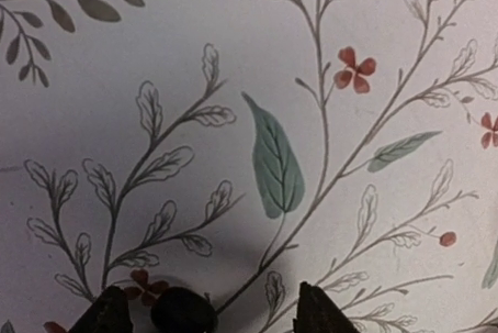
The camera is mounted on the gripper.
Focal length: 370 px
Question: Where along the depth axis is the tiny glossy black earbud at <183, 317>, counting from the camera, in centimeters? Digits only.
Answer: 9.3

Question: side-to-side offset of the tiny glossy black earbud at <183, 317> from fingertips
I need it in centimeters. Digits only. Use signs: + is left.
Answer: 0.8

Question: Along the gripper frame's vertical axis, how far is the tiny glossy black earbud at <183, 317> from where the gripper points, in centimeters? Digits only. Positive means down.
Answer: 0.4

